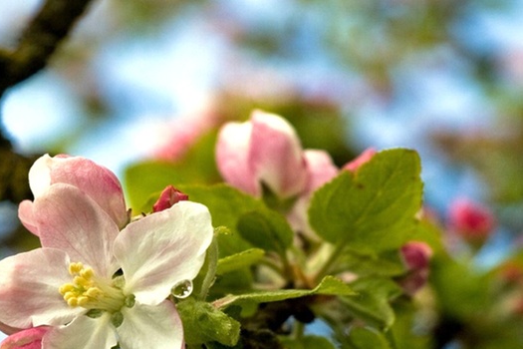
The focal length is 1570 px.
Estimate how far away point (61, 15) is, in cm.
33.8
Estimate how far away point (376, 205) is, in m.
0.280
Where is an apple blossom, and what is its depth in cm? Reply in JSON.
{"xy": [98, 293], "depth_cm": 25.1}
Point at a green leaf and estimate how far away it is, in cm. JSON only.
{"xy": [288, 293], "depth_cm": 24.6}
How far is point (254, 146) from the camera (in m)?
0.298
